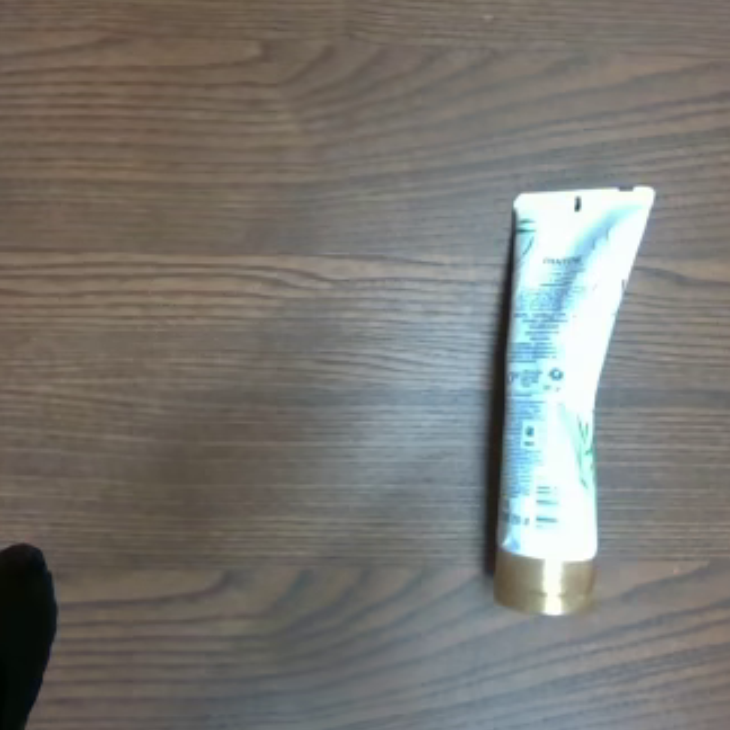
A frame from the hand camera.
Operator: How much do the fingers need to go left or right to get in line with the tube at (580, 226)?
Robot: Right by 7.9cm.
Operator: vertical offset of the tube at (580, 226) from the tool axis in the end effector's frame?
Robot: Down by 4.5cm.
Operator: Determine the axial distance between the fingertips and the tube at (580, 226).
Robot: 28.8cm.
